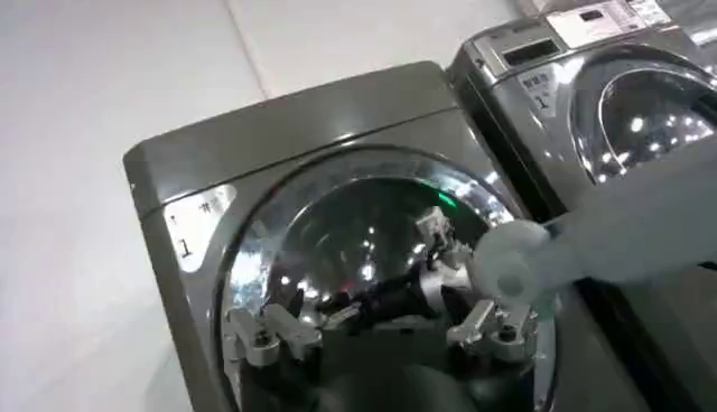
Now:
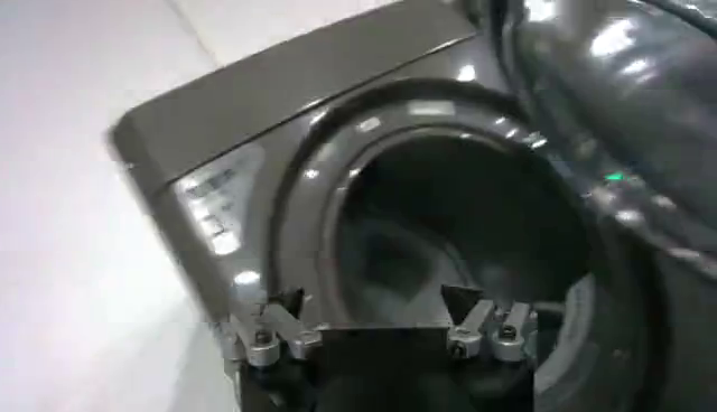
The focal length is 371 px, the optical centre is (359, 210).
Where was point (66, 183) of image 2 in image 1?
[109, 161]
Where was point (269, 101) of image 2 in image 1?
[253, 148]
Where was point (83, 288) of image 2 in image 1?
[106, 254]
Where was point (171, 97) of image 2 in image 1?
[176, 135]
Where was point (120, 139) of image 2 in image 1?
[128, 163]
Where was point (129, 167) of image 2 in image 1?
[131, 186]
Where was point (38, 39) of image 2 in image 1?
[111, 30]
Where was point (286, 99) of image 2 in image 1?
[267, 148]
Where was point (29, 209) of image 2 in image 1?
[76, 179]
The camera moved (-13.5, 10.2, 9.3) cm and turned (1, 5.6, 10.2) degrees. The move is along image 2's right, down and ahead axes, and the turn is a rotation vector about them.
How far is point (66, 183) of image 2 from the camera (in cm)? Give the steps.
In image 1: (109, 161)
Lens distortion: small
Without the rotation = (109, 161) rotated by (-1, -5.6, -10.2) degrees = (48, 216)
Parallax in y = 216 - 183 = 33 px
Pixels from centre = 216 - 210 = 6 px
Depth = (focal length * move down - pixels from centre * move ahead) / parallax = (371 * 10.2 - 6 * 9.3) / 33 = (3784.2 - 55.8) / 33 = 3728.4 / 33 = 113.0 cm
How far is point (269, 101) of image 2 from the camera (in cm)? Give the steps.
In image 1: (253, 148)
Lens distortion: small
Without the rotation = (253, 148) rotated by (-1, -5.6, -10.2) degrees = (204, 176)
Parallax in y = 176 - 101 = 75 px
Pixels from centre = 176 - 210 = -34 px
Depth = (focal length * move down - pixels from centre * move ahead) / parallax = (371 * 10.2 - (-34) * 9.3) / 75 = (3784.2 - (-316.2)) / 75 = 4100.4 / 75 = 54.7 cm
